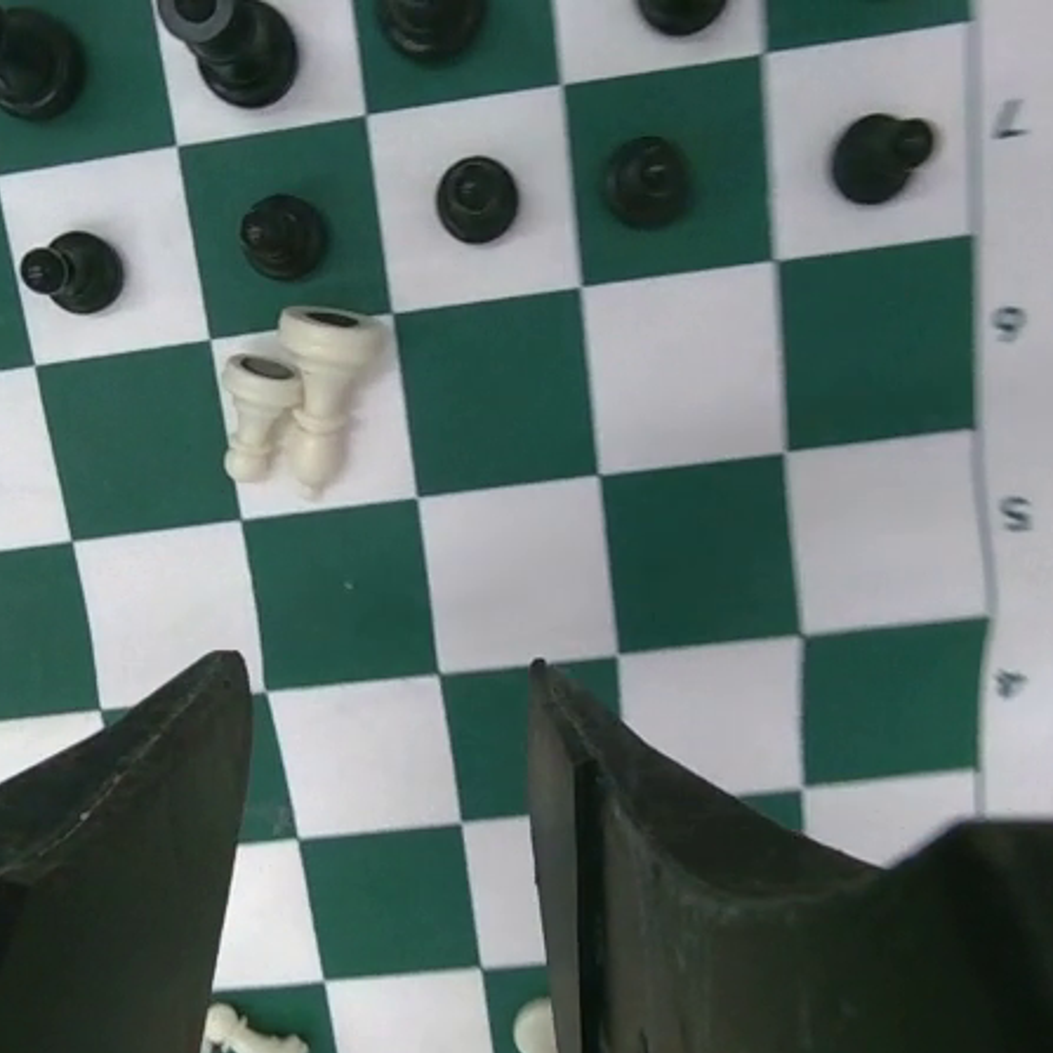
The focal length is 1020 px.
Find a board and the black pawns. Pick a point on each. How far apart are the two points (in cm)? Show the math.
Board: pixel (1032, 472), depth ≈ 19.8 cm
Black pawns: pixel (74, 267), depth ≈ 18.7 cm
Difference in the image plane ≈ 18.9 cm
Depth difference = 19.8 - 18.7 = 1.1 cm
Straight-line distance = sqrt(difference in the image plane^2 + depth difference^2) = sqrt(18.9^2 + 1.1^2) = 18.9 cm
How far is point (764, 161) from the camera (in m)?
0.188
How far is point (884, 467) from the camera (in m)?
0.200
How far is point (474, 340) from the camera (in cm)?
19.9
